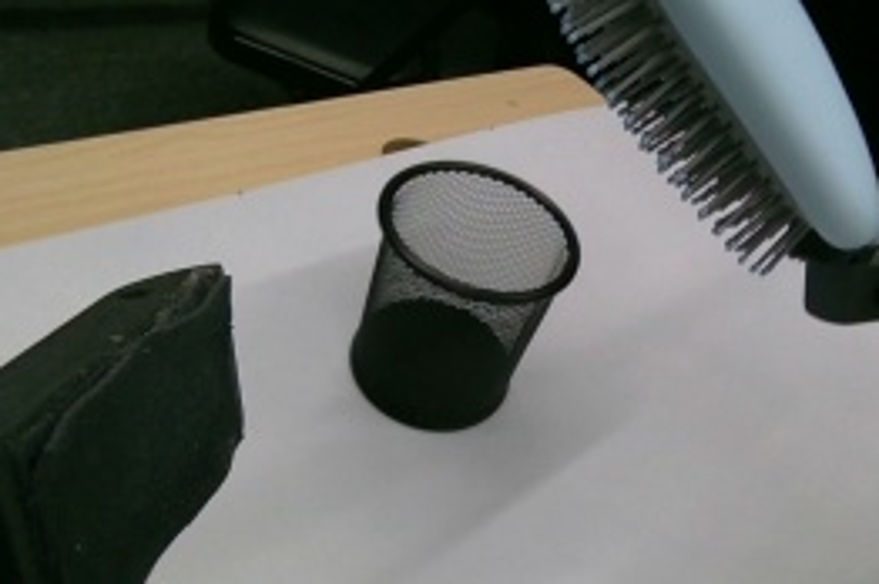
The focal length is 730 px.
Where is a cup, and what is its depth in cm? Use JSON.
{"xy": [478, 256], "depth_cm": 37.7}
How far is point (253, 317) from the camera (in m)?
0.367
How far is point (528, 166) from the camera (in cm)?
54.6
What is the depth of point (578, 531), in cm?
34.0
